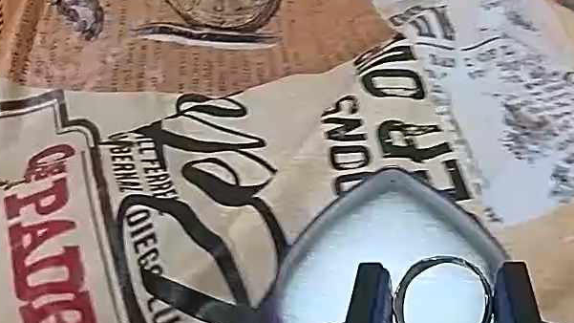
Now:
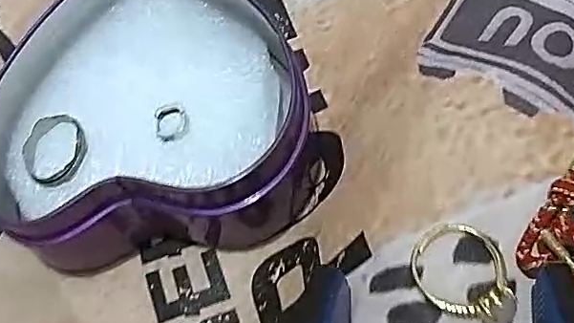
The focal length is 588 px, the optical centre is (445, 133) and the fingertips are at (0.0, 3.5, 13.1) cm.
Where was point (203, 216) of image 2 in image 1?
out of view
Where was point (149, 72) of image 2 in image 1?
[399, 265]
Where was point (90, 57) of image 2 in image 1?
[352, 246]
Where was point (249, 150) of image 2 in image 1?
out of view
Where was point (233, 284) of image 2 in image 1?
out of view
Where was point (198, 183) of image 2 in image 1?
out of view
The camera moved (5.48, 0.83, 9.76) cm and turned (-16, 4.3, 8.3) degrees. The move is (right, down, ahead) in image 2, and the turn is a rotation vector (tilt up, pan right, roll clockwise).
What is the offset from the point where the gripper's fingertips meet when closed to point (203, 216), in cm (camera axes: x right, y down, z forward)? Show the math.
In image 1: out of view, so can't triangulate
Depth ≈ 13.7 cm
Right of the camera ≈ -6.0 cm
Down from the camera ≈ 2.1 cm
Offset = (right, down, depth) − fingertips = (-6.0, 2.1, 13.7) − (0.0, 3.5, 13.1) = (-6.0, -1.4, 0.6) cm
Would the fingertips close on that exact spot? no
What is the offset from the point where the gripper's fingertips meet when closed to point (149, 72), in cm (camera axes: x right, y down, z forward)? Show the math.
In image 1: (399, 265)
Lens distortion: too large to triangulate
Depth ≈ 15.9 cm
Right of the camera ≈ -8.9 cm
Down from the camera ≈ -1.8 cm
Offset = (right, down, depth) − fingertips = (-8.9, -1.8, 15.9) − (0.0, 3.5, 13.1) = (-8.9, -5.3, 2.8) cm
Would the fingertips close on that exact spot? no
